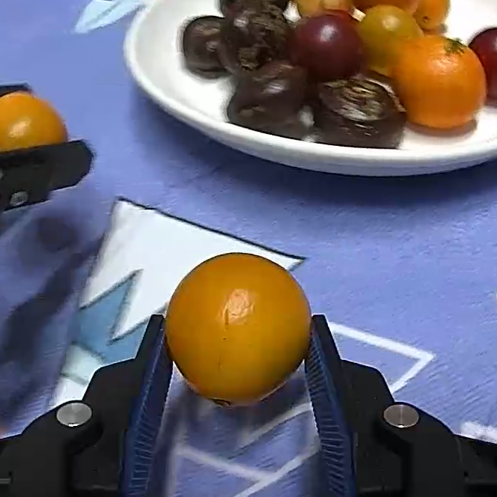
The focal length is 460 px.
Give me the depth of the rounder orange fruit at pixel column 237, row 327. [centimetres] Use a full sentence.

Seen from the camera, the rounder orange fruit at pixel column 237, row 327 lies at a depth of 10.2 cm.

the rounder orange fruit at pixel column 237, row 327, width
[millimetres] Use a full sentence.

The width of the rounder orange fruit at pixel column 237, row 327 is 36 mm.

